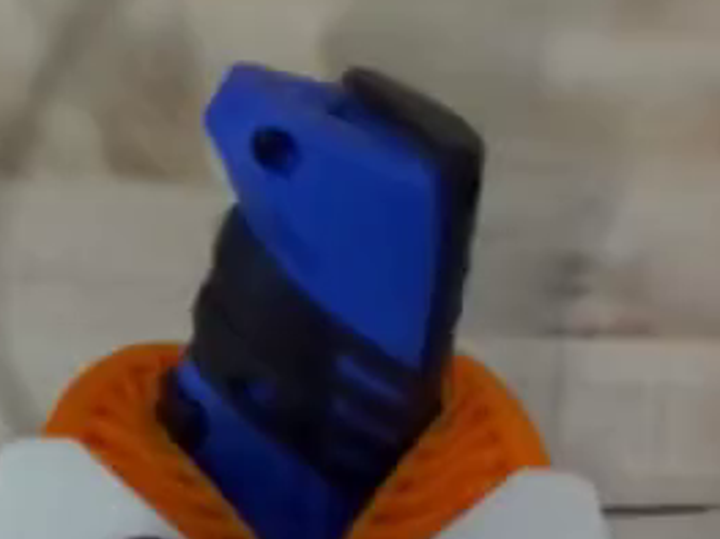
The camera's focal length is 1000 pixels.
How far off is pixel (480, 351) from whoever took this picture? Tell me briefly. Seen from the camera, pixel (480, 351) lies at a depth of 32.7cm.
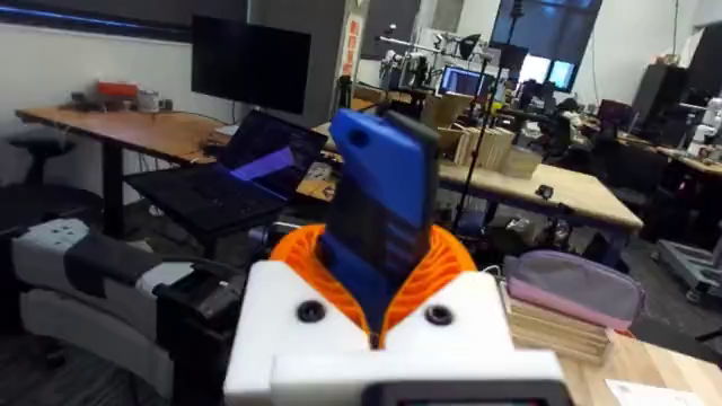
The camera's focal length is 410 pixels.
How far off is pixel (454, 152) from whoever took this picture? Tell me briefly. Seen from the camera, pixel (454, 152) lies at a depth of 219.4cm.
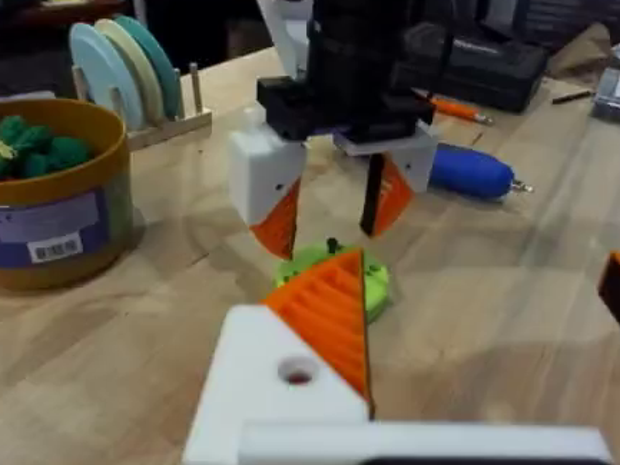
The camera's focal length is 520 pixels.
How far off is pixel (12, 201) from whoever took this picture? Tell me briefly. Seen from the camera, pixel (12, 201) lies at a depth of 35.1cm.
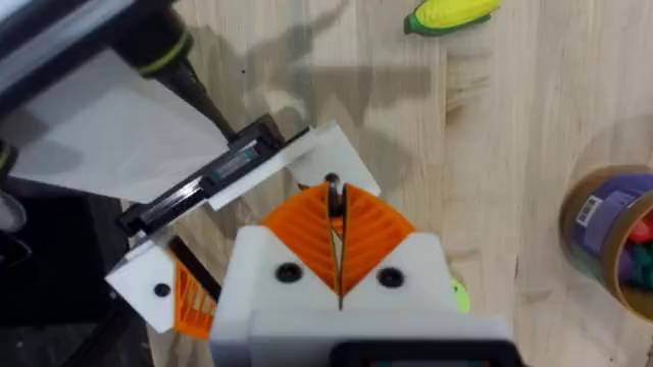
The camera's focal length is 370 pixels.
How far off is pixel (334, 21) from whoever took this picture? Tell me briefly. Seen from the camera, pixel (334, 21) lies at a depth of 36.9cm.
